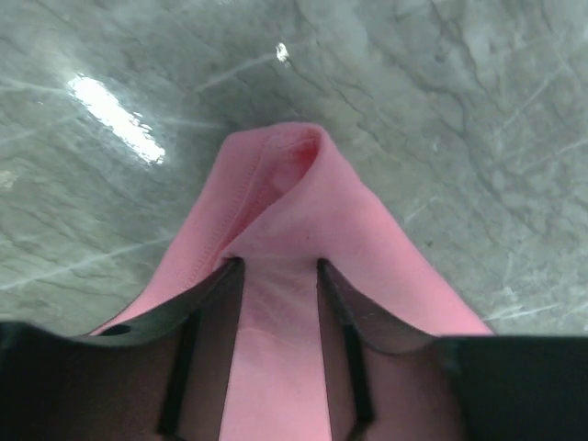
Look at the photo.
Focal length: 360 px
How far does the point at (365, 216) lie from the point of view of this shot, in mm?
Roughly 149mm from the viewpoint.
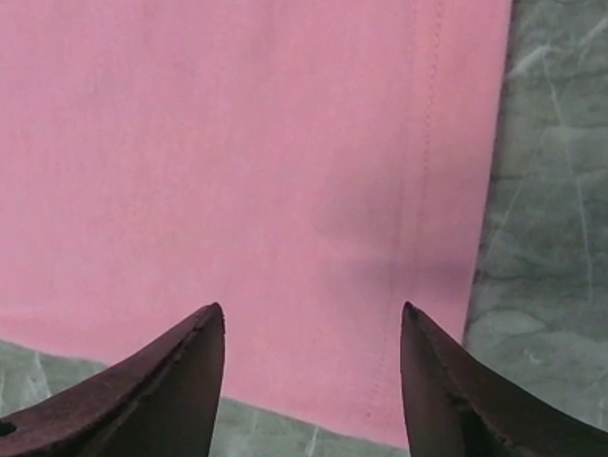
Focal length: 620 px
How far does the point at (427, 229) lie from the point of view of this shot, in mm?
Roughly 173mm from the viewpoint.
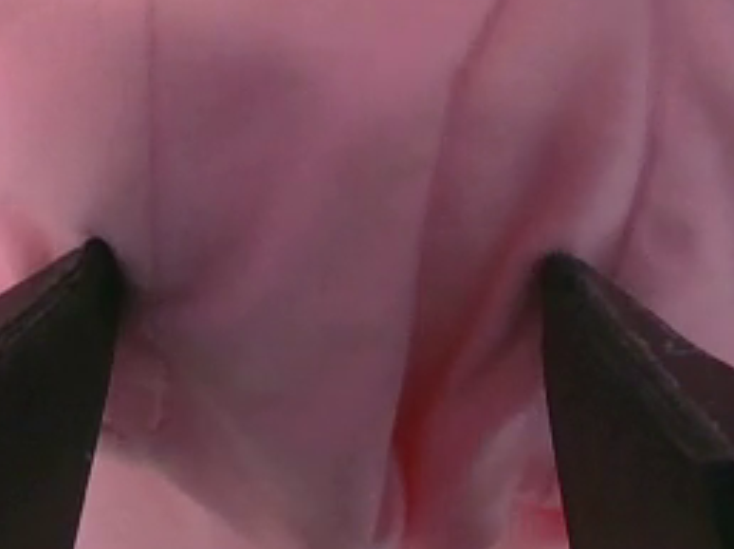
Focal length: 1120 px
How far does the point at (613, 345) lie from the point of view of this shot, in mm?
Roughly 112mm from the viewpoint.
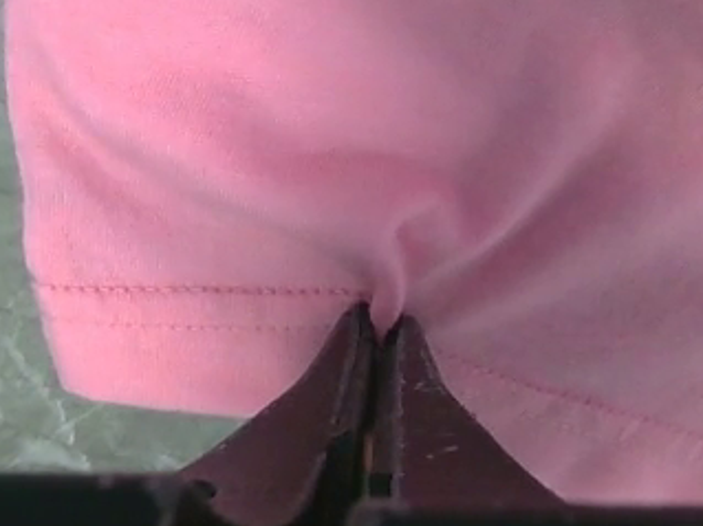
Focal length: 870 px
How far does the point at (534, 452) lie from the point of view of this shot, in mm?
Roughly 163mm from the viewpoint.
